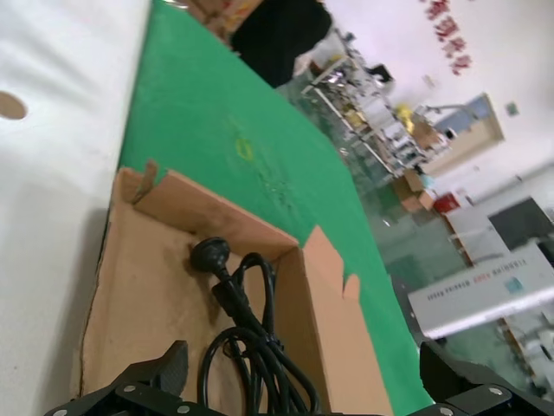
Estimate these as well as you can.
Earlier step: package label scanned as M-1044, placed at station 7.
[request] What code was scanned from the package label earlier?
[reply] M-1044
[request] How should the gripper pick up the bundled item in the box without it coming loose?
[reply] Grip the whole bundle around its middle
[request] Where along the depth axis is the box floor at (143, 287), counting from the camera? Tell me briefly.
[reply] Looks like 262 mm.
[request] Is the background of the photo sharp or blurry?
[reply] Blurry
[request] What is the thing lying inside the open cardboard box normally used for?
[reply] Supplying electrical power to a device
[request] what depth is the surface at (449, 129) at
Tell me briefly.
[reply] Estimated at 5476 mm.
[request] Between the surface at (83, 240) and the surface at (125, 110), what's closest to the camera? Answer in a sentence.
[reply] The surface at (83, 240) is nearer the lens.
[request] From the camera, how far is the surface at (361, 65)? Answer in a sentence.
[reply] It's about 4207 mm away.
